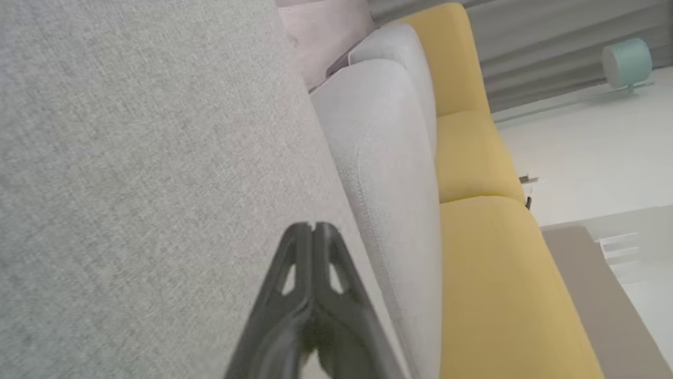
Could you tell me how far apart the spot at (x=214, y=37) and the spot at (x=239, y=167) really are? Approx. 7.7 centimeters
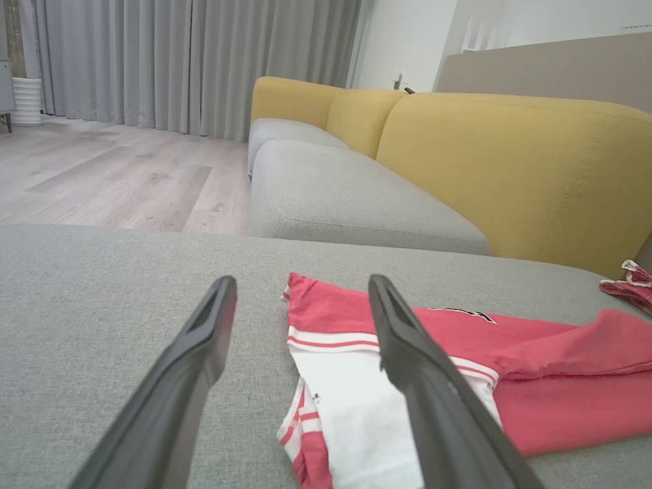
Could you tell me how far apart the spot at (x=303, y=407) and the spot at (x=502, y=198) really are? Approx. 84.1 centimeters
